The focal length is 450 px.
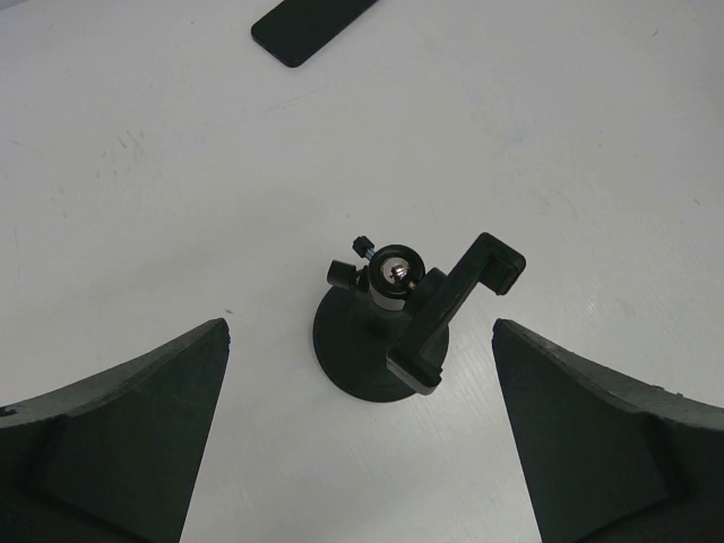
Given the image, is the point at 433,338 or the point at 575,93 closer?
the point at 433,338

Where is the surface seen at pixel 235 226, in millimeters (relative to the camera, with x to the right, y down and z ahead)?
(-117, -47, 404)

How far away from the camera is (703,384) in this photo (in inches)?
14.23

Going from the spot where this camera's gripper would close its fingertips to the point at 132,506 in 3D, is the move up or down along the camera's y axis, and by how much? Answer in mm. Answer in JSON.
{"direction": "down", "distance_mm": 29}

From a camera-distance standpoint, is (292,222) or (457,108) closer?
(292,222)

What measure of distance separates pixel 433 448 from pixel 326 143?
0.291 metres

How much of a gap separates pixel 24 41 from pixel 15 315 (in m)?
0.301

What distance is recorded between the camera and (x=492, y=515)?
1.095 ft

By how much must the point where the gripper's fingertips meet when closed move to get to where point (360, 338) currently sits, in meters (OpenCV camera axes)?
(-0.002, 0.031, 0.210)

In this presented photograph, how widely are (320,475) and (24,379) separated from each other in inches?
10.20

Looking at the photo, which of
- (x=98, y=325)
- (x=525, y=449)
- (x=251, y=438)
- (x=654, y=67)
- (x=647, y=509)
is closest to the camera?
(x=647, y=509)

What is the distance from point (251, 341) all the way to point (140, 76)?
30.5 centimetres

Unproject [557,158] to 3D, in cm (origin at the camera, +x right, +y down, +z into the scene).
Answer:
(18.5, -11.5, 42.4)

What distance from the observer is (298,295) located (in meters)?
0.385

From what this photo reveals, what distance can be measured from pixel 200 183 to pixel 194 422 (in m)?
0.341

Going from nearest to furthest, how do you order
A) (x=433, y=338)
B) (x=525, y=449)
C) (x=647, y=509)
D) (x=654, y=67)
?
1. (x=647, y=509)
2. (x=525, y=449)
3. (x=433, y=338)
4. (x=654, y=67)

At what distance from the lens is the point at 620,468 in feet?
0.246

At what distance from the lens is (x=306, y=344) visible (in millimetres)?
372

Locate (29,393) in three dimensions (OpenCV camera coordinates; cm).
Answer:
(-27.6, 9.4, 36.1)

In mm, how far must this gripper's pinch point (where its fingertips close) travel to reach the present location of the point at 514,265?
83

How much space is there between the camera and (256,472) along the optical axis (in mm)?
343

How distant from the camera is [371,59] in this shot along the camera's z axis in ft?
1.506

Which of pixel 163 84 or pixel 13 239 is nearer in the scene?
pixel 13 239

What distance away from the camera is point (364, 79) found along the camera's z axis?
451mm

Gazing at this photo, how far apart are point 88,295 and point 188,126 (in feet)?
0.609

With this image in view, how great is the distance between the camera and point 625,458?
0.242ft

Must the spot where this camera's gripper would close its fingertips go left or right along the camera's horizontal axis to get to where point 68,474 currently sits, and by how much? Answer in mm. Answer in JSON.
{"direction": "left", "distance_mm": 46}
